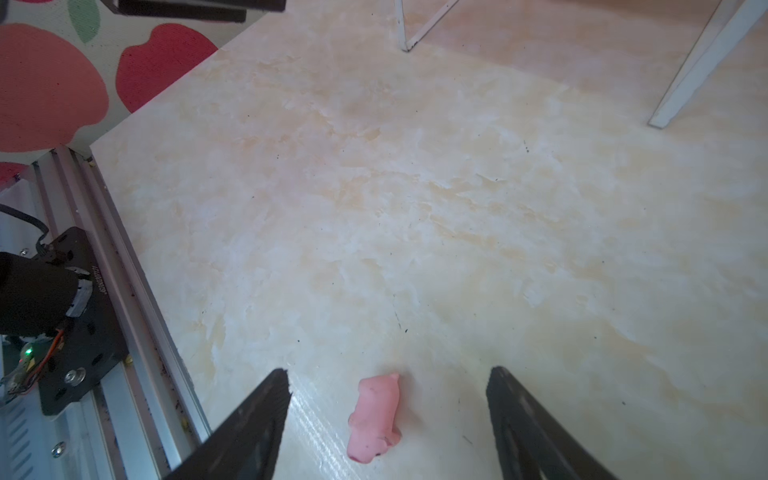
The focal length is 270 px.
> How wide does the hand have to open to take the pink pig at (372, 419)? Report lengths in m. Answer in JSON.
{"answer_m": 0.028}
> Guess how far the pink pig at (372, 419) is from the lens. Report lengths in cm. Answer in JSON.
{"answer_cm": 16.8}
